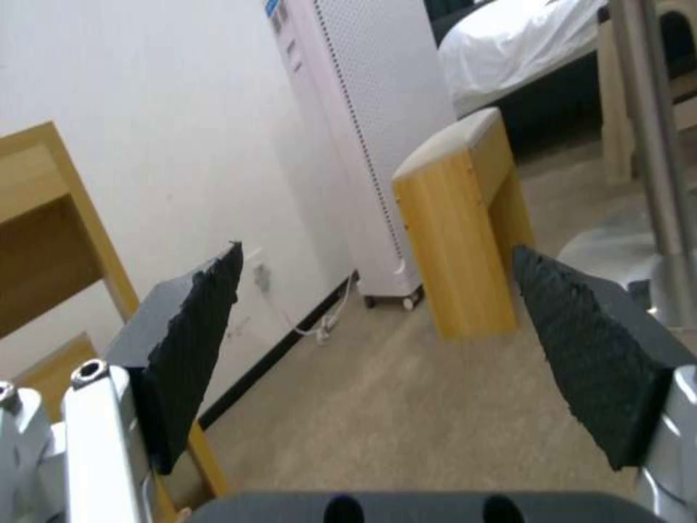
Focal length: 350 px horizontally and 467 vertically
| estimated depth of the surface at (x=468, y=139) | 34in |
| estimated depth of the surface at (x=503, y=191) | 44in |
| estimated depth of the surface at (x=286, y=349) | 66in |
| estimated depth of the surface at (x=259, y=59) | 66in |
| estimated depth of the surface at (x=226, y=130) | 62in |
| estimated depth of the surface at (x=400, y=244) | 51in |
